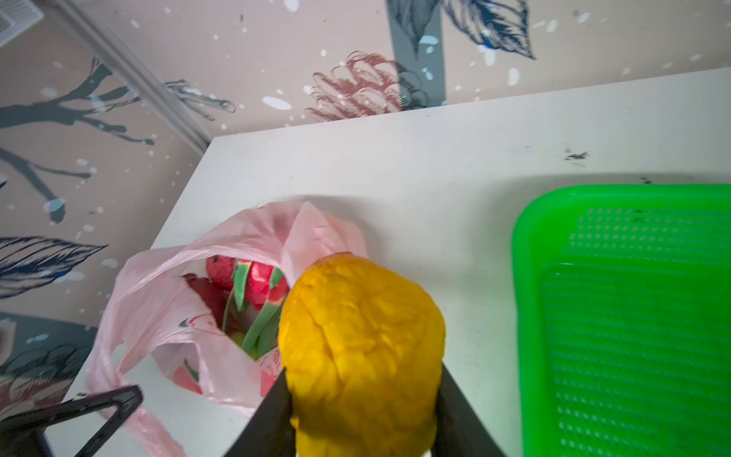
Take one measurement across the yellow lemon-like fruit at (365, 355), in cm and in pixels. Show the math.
True size: about 4.9 cm
Endpoints: (281, 355), (442, 355)
Size in the image = 442 - 281 = 161 px
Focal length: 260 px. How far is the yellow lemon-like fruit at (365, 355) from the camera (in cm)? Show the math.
Depth = focal length * true size / size in the image = 260 * 4.9 / 161 = 7.9 cm
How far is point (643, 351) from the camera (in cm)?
24.8
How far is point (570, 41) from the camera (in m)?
0.395
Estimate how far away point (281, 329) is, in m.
0.085
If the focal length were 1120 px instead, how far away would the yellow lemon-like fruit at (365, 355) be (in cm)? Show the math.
Depth = focal length * true size / size in the image = 1120 * 4.9 / 161 = 34.1 cm
